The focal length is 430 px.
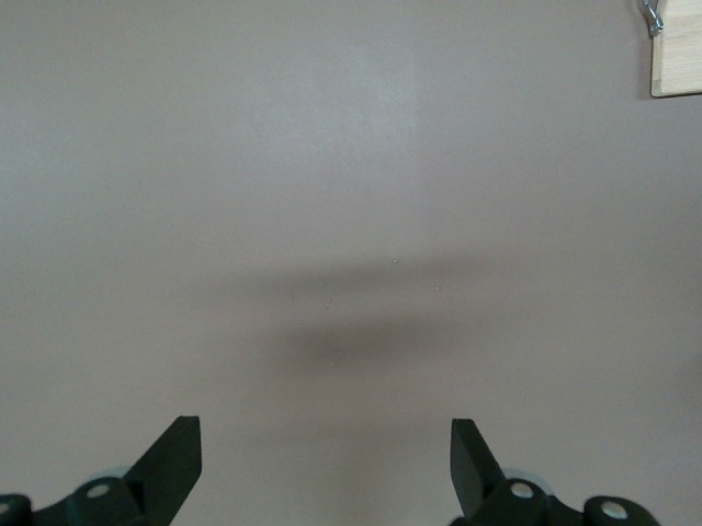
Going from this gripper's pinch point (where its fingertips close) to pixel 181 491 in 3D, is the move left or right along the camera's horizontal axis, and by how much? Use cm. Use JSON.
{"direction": "left", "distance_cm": 4.5}

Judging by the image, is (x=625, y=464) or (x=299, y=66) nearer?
(x=299, y=66)

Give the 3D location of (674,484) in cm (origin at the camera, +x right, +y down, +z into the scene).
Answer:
(41.4, 28.2, 54.8)

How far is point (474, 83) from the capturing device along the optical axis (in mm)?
455

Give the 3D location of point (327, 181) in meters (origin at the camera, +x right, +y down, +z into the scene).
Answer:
(-0.030, -0.097, 0.478)

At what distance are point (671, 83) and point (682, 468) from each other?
47.1 cm

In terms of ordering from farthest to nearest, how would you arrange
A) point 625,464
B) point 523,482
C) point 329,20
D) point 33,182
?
1. point 625,464
2. point 33,182
3. point 329,20
4. point 523,482

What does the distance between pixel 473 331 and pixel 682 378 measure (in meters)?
0.27

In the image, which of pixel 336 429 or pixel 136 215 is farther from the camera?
pixel 336 429

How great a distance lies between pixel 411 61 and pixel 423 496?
0.53m

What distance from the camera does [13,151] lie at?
47.6cm

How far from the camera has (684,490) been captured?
0.55 m

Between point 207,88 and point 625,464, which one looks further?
point 625,464

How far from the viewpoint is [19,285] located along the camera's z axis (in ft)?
1.66

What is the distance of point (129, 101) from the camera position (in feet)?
1.52

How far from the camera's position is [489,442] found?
53.9 centimetres

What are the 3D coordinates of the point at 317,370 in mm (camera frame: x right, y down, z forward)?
(-45, 127, 523)

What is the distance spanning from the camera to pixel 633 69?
0.45 m

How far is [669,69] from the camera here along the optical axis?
44.5 centimetres

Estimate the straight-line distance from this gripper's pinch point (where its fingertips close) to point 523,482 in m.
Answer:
0.08

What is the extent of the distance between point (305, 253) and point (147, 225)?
18.6 centimetres

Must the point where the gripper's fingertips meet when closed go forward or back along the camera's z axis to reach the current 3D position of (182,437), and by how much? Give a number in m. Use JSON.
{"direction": "back", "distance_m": 0.029}

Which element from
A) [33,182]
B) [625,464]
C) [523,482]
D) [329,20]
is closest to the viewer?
[523,482]

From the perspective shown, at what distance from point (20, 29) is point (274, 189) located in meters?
0.31

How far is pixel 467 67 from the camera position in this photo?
452 millimetres

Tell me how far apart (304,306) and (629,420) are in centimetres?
43.2

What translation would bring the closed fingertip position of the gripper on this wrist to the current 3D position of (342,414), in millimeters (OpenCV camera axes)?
(-4, 123, 371)
